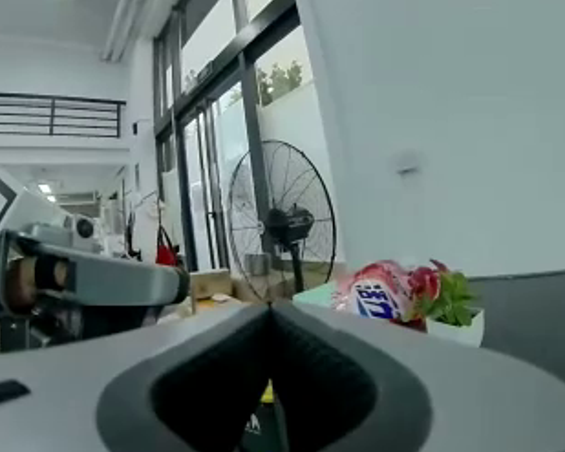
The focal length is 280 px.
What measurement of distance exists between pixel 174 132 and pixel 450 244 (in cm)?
334.2

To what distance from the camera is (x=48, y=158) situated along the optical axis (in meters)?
3.645

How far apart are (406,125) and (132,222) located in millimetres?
3301

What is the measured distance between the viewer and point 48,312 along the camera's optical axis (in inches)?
6.18

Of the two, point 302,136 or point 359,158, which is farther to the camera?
point 302,136

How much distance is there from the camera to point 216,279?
69.58 inches

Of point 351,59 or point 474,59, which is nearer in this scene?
point 474,59

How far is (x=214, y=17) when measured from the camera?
8.089 ft

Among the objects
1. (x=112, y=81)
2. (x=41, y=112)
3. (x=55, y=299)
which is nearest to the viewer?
(x=55, y=299)

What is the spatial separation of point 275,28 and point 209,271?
190.6 centimetres

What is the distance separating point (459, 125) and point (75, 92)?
5498 mm

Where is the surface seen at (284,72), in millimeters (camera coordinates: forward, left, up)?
(1903, -21, 1172)

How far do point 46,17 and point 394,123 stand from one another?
568.4cm

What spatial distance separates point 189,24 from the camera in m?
2.992

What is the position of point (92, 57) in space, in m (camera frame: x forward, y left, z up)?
(3.827, 3.554, 2.964)

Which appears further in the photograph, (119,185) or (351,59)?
(119,185)

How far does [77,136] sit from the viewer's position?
3.870m

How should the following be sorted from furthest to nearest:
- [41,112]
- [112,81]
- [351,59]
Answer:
[112,81], [41,112], [351,59]

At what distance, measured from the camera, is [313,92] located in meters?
1.715

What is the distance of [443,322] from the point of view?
383 millimetres

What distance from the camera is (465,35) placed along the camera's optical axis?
2.501 feet

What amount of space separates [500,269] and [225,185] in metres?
2.300

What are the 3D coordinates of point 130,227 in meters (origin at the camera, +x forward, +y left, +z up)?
(3.330, 1.955, -0.079)
